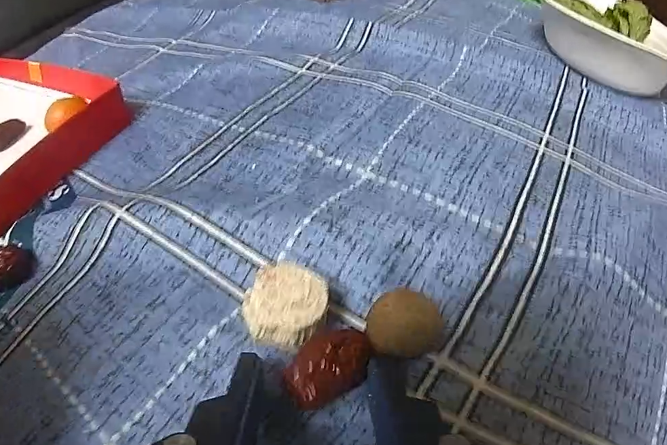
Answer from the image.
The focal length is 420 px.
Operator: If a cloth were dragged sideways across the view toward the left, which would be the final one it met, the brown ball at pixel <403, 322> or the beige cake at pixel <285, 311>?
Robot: the beige cake
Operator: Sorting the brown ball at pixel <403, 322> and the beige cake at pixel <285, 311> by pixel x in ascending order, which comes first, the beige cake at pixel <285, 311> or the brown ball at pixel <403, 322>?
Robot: the beige cake
